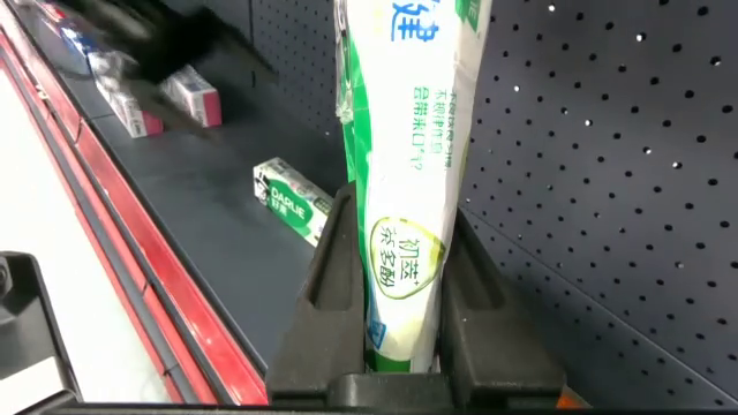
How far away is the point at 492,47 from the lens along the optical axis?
1.166ft

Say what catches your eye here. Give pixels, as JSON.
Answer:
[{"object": "pack", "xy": [404, 150]}]

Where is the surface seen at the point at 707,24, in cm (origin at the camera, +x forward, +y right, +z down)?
(24.6, 22.7, -12.1)

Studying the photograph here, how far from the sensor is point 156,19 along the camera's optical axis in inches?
12.71

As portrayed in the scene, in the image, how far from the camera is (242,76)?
0.66 metres

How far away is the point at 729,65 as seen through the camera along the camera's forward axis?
0.809ft

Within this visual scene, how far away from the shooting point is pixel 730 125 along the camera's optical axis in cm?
25.7

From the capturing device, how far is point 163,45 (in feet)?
1.07

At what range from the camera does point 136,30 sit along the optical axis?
31.8 centimetres

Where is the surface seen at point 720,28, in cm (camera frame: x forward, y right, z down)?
(24.3, 23.2, -11.7)

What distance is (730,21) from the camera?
0.782ft
